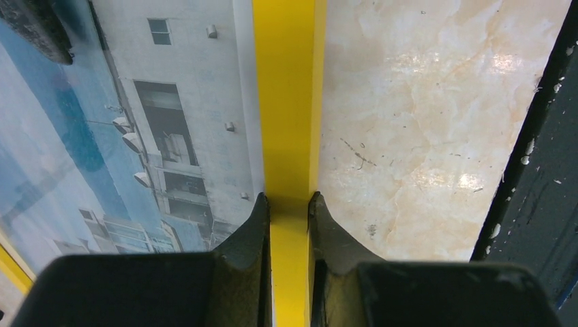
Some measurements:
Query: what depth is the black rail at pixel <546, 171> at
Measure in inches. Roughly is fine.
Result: 7 inches
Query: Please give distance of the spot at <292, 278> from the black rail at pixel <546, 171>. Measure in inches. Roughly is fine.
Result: 7 inches
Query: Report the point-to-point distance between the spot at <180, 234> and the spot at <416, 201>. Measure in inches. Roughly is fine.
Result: 8 inches
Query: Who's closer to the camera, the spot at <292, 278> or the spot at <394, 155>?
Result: The spot at <292, 278>
